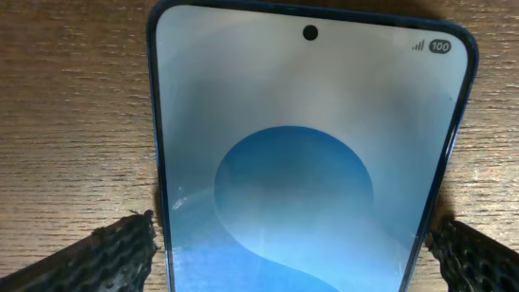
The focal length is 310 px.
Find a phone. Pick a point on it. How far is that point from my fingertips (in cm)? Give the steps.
Where the fingertips would meet: at (298, 234), depth ≈ 9.5 cm
Phone: at (310, 96), depth ≈ 7.5 cm
Ahead = object depth - fingertip depth = 7.5 - 9.5 = -2.0 cm
Right of the fingertips ≈ 0.3 cm
Down from the fingertips ≈ -4.1 cm
Straight-line distance = √(ahead² + right² + down²) = √((-2.0)² + 0.3² + (-4.1)²) = 4.6 cm
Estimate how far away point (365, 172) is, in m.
0.08
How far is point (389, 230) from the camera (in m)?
0.09
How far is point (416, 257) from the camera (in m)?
0.09
